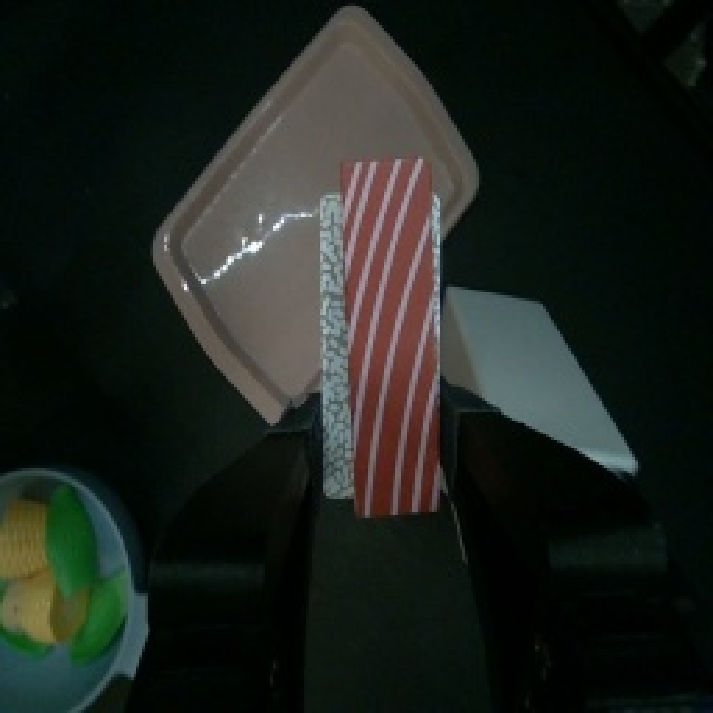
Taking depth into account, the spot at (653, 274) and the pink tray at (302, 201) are 29.1 centimeters apart.
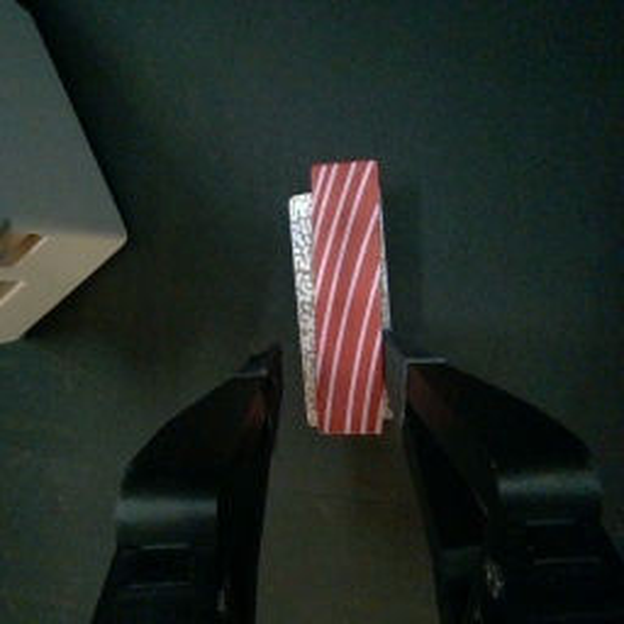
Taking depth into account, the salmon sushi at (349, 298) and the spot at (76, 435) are 15.1 centimeters apart.
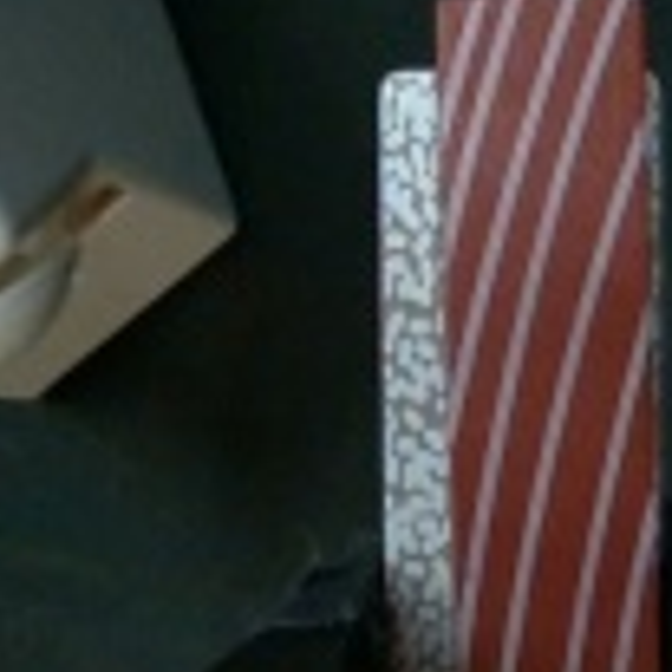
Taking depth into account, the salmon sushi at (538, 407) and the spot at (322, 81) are 16.2 centimeters apart.
